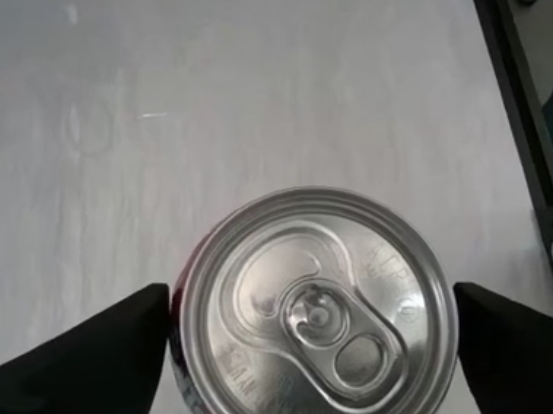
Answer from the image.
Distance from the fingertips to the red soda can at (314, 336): 0.022 metres.
